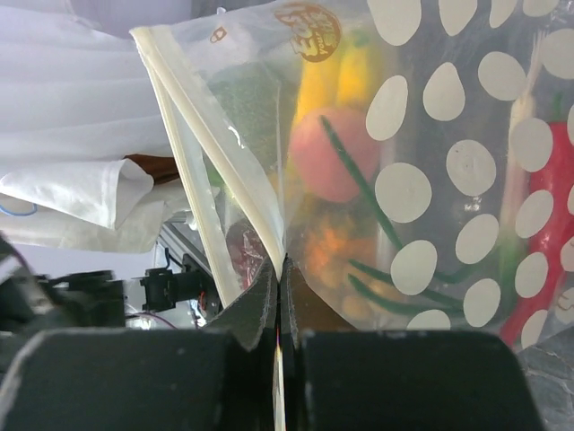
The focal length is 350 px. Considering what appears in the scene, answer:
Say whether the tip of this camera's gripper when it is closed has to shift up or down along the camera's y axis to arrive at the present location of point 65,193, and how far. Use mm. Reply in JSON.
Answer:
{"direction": "up", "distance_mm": 48}

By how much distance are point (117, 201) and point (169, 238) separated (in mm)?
524

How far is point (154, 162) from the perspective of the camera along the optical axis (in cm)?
54.4

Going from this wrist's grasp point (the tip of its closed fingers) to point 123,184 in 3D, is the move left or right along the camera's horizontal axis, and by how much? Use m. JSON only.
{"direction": "left", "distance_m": 0.210}

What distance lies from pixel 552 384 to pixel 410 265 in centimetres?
19.9

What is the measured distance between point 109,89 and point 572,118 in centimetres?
56.3

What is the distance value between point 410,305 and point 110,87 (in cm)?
53.2

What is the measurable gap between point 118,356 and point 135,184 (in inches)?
19.63

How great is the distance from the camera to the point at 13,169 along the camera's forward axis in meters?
0.423

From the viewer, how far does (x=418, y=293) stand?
216mm

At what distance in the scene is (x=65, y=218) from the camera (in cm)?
45.1

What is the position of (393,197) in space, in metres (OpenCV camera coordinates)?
(0.064, -0.011, 0.207)

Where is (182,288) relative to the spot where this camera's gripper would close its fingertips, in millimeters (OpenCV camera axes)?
(-221, 136, 610)

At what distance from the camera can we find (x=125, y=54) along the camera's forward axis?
0.596 meters

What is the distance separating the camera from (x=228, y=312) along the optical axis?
89 millimetres

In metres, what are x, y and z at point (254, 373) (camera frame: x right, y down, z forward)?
(-0.004, 0.022, 0.048)

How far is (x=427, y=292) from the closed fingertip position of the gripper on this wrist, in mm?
117

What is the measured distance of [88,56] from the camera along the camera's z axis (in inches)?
21.92

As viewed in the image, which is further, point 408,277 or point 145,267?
point 145,267

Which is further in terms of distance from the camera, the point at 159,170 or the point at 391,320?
the point at 159,170

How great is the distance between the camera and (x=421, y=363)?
32 millimetres

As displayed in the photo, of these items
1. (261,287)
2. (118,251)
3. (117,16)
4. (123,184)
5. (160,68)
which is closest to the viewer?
(261,287)

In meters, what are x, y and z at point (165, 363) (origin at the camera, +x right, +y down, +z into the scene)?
(-0.011, 0.014, 0.032)

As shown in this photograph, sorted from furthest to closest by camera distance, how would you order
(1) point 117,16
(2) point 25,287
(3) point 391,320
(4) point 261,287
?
(1) point 117,16 > (2) point 25,287 > (3) point 391,320 > (4) point 261,287

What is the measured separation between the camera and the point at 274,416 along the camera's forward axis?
69mm

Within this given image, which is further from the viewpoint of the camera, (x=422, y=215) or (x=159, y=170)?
(x=159, y=170)

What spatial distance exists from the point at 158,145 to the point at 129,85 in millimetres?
111
